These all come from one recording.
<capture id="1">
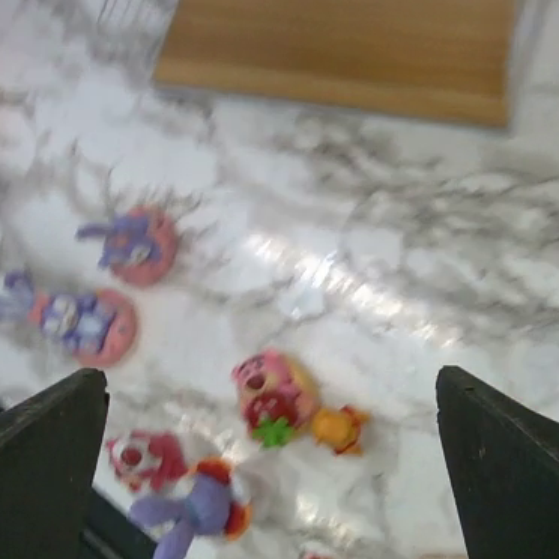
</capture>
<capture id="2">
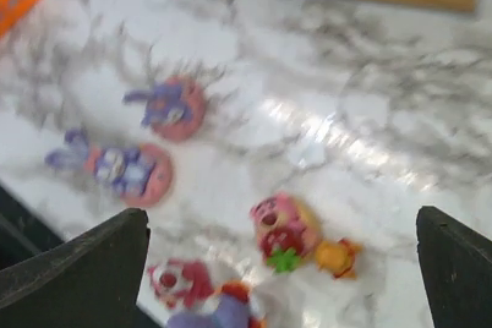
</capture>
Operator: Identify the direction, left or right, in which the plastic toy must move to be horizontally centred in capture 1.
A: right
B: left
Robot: A
